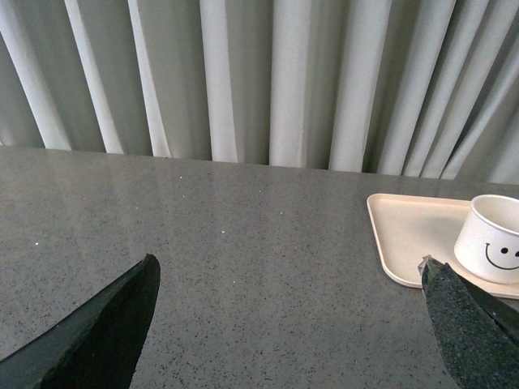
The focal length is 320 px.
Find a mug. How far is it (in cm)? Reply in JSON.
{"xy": [491, 239], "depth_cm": 40.0}
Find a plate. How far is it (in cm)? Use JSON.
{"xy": [405, 236], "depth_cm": 51.0}
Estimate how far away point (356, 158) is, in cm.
69.6
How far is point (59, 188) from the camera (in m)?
0.628
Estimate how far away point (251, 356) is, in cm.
33.4
